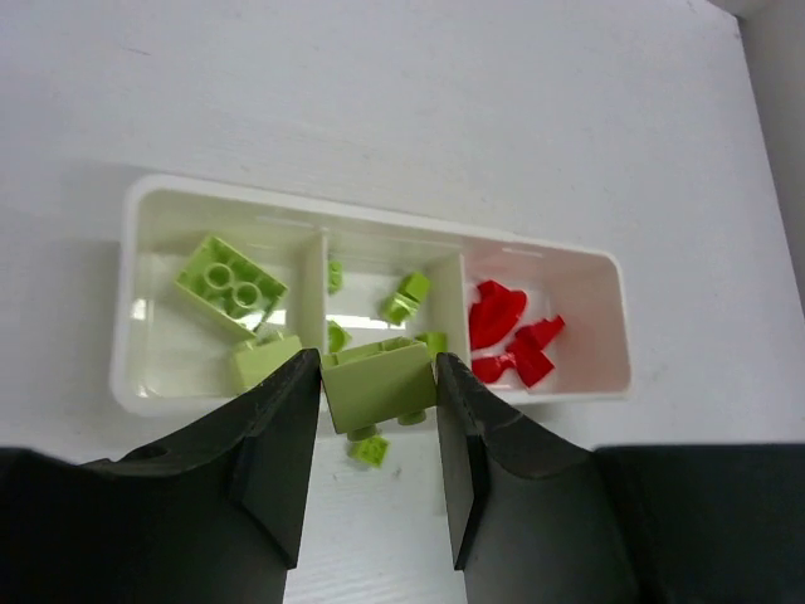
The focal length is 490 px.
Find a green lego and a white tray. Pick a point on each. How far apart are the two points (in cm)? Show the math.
Green lego: at (222, 282), depth ≈ 24.6 cm
White tray: at (169, 355), depth ≈ 24.3 cm
Difference across the image ≈ 4.4 cm
Depth difference = 24.6 − 24.3 = 0.3 cm
Total distance = √(difference across the image² + depth difference²) = √(4.4² + 0.3²) = 4.4 cm
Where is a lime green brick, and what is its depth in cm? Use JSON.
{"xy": [370, 452], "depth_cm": 27.4}
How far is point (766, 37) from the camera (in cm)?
66.3
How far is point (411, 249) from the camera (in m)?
0.286
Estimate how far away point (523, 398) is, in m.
0.269
